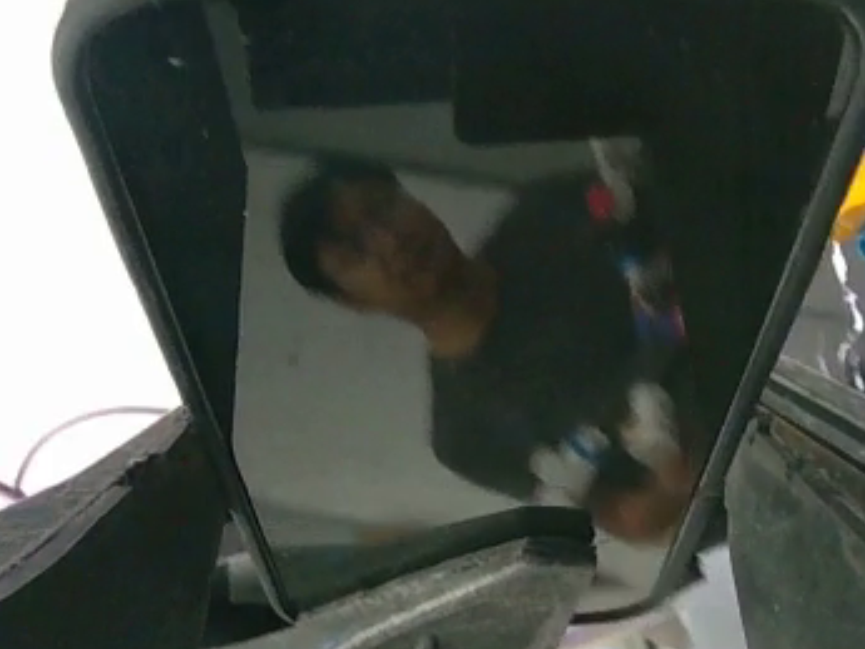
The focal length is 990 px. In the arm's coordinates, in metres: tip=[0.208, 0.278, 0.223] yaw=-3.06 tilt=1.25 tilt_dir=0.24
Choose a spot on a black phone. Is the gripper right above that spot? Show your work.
Black phone: pixel (475, 184)
Where the gripper would land: (480, 426)
Error right in the picture ~ 0.005 m
Error up in the picture ~ 0.064 m
Picture right, in the arm's axes = (cos(yaw), sin(yaw)) = (cos(-3.06), sin(-3.06)) = (-0.997, -0.082)
Picture up, in the arm's axes = (-sin(yaw), cos(yaw)) = (0.082, -0.997)
Move = error right * picture right + error up * picture up = 0.005 * (-0.997, -0.082) + 0.064 * (0.082, -0.997) = (0.000, -0.064) m
Goal = tip + move = (0.208, 0.278) + (0.000, -0.064) = (0.208, 0.214) m
Distance to move = sqrt(0.000**2 + (-0.064)**2) = 0.064 m
Lined up (within 0.02 m)? 0.064 >= 0.02, so no
